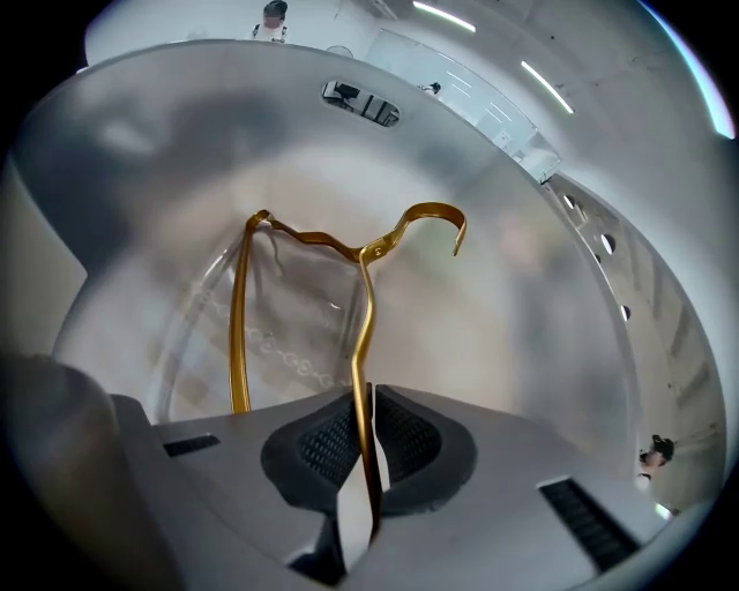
> From where the camera stands, is pixel 307,202 or pixel 223,275 closer?
pixel 223,275
> I'm trying to figure out if pixel 342,448 or pixel 253,195 is closer to the camera. Which?
pixel 342,448
> I'd like the distance from the camera to pixel 307,217.
~32.1 centimetres
